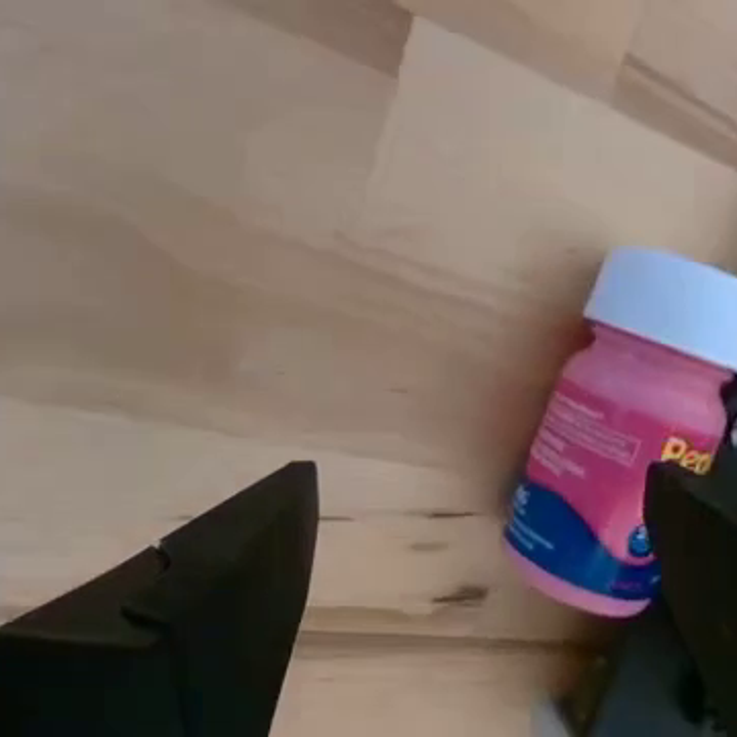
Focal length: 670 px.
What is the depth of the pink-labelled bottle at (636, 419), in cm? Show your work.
Actual size ≈ 7.8 cm
Endpoints: (563, 603), (699, 263)
Size in the image = √((699 - 563)² + (603 - 263)²) = 366 px
Depth = focal length · actual size / size in the image = 670 · 7.8 / 366 = 14.3 cm
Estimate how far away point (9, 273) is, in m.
0.12
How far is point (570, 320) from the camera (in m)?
0.16
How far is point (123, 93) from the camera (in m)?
0.12
